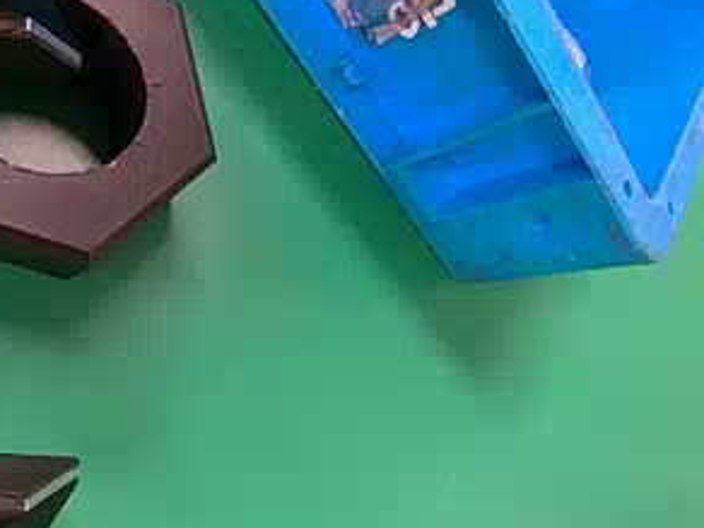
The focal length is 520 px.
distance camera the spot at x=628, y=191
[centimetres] Close to 19.7 centimetres.
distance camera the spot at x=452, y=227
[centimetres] Close to 24.9 centimetres.
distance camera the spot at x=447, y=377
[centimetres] Close to 27.4 centimetres.
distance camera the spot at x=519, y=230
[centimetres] Close to 22.8 centimetres.
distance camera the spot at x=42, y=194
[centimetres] Close to 13.4 centimetres.
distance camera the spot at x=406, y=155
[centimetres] Close to 23.5 centimetres.
